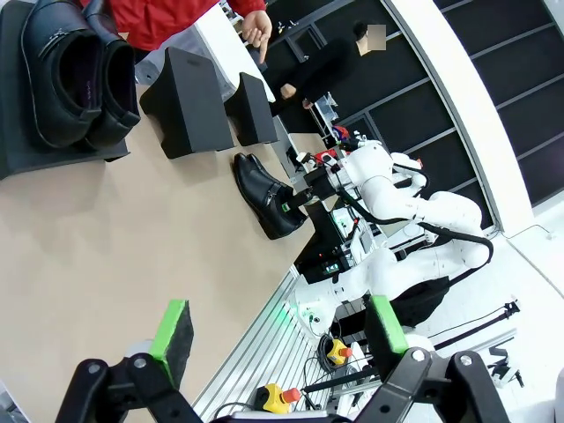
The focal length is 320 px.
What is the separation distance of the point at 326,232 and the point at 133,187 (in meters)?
1.794

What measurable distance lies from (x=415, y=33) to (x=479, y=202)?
8.283 ft

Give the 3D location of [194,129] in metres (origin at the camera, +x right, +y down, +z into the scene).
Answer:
(-0.183, -0.182, 0.640)

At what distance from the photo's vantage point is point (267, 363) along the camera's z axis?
851 millimetres

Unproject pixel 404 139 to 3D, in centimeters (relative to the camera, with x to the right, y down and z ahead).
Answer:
(174.1, -108.2, 419.3)

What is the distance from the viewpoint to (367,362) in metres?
1.244

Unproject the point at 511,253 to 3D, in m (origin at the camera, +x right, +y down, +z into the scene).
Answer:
(2.717, 0.436, 3.071)

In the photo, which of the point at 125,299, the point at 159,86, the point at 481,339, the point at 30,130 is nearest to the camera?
the point at 30,130

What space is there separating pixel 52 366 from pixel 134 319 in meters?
0.150

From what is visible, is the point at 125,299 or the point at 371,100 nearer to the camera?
the point at 125,299

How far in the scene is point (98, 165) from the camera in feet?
1.504

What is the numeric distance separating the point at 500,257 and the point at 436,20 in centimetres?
321.7

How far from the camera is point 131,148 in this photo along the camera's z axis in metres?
0.550

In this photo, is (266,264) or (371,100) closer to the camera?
(266,264)

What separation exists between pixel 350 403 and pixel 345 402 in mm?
40

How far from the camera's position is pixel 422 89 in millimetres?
3935

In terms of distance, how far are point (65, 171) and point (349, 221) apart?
6.782 ft

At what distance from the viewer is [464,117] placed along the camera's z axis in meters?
3.603

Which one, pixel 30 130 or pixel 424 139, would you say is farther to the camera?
pixel 424 139

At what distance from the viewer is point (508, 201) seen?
11.527 feet

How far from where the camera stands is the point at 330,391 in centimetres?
105.9

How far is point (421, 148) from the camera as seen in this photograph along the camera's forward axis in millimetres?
4122

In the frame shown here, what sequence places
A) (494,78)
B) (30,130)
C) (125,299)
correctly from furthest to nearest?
(494,78)
(125,299)
(30,130)
